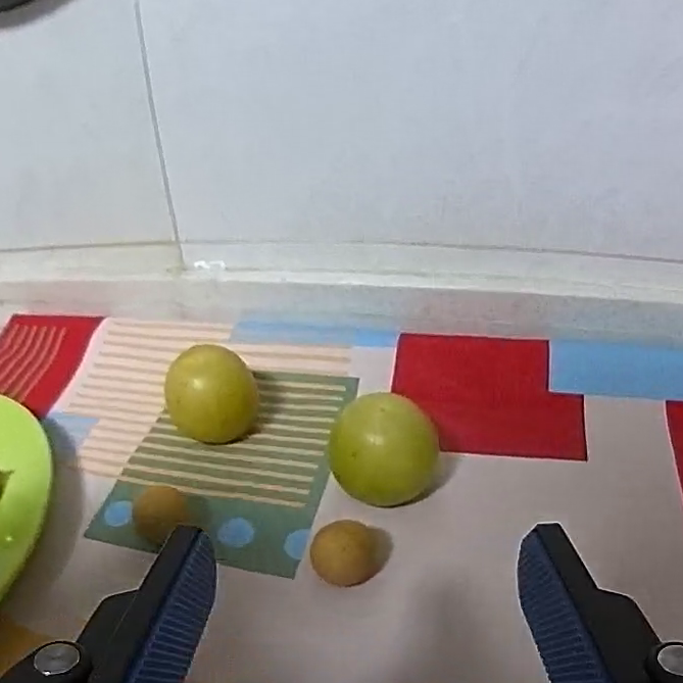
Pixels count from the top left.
The green tomato at (383, 439) width?
(a) 33.1 centimetres (b) 9.1 centimetres (c) 17.3 centimetres (d) 4.7 centimetres
-> d
How far does the green tomato at (383, 439) lie from the point of view of this shot?
(a) 26.1 centimetres (b) 43.2 centimetres
-> a
